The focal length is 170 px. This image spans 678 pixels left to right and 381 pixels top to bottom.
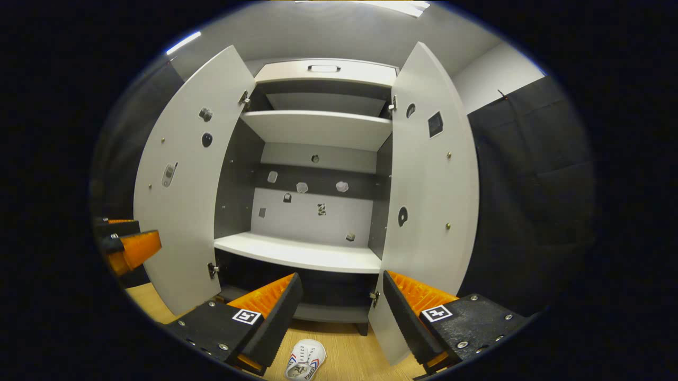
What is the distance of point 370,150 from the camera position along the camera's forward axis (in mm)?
649

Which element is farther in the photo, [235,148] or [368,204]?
[368,204]

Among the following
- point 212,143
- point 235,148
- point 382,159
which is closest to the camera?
point 212,143

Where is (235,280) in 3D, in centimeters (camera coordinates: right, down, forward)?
(-35.3, 32.7, 41.9)

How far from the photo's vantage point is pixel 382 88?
468 millimetres

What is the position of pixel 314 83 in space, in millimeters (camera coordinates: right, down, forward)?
(-92, -455, 482)

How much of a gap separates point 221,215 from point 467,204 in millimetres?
552

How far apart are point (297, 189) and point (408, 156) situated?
0.436m

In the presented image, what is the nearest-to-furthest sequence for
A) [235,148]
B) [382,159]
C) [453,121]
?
[453,121] < [235,148] < [382,159]

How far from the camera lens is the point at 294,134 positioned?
0.565m

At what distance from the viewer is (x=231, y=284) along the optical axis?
38.6cm

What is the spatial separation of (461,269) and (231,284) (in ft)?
1.968

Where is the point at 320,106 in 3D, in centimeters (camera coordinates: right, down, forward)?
(-8.6, -42.6, 62.7)

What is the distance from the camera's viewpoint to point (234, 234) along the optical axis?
0.479 metres

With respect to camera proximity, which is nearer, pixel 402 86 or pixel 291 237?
pixel 402 86

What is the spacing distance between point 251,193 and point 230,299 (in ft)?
1.460

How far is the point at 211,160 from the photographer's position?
1.085 feet

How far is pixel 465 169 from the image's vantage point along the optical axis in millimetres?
152

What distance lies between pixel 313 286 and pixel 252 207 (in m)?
0.414

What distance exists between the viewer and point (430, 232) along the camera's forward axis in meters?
0.210

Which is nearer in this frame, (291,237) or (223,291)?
(223,291)

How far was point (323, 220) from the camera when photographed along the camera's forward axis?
0.619m

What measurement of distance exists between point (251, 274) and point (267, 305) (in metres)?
0.535
